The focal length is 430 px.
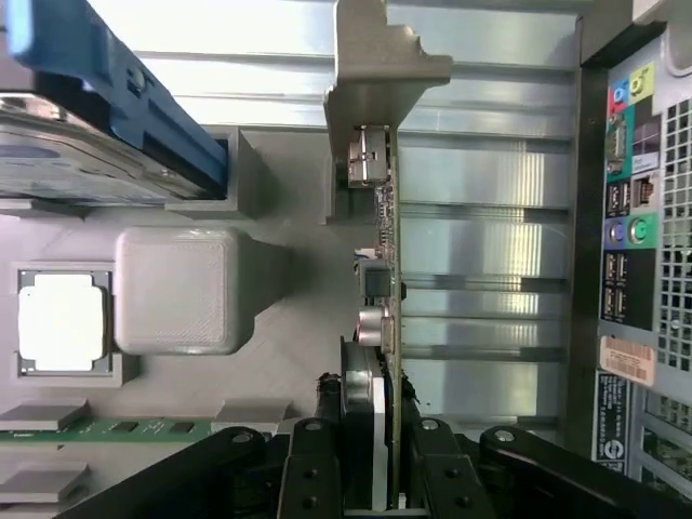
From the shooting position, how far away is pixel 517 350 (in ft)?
0.789

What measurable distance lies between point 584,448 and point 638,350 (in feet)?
0.220

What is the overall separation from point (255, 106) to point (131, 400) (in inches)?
6.94

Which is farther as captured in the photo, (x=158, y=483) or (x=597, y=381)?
(x=597, y=381)

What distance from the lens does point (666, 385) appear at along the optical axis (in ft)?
0.584

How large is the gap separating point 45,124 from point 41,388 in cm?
19.0

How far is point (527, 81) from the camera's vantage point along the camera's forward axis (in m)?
0.239

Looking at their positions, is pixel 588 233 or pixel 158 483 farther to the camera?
pixel 588 233

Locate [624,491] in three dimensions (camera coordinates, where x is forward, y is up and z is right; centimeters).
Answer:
(8.0, -4.3, 5.3)

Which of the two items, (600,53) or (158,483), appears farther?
(600,53)

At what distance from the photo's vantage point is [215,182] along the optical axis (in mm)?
181

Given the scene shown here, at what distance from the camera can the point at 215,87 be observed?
0.237m

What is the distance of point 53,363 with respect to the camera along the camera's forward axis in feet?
0.707

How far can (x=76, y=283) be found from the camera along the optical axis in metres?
0.216

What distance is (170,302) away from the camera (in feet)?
0.299

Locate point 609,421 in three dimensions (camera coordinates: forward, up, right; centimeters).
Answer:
(22.4, -8.3, 14.1)

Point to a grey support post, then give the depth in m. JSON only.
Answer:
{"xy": [350, 205], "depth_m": 0.222}

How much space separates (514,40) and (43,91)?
0.781ft

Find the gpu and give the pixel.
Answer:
[391,269]
